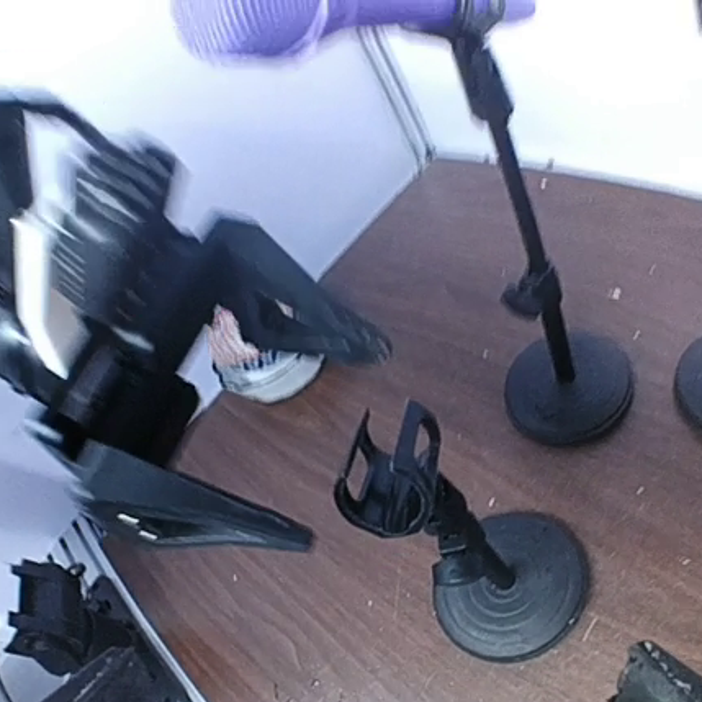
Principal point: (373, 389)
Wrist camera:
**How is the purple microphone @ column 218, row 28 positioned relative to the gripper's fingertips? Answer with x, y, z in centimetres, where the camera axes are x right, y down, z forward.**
(-4.5, -15.6, 3.7)

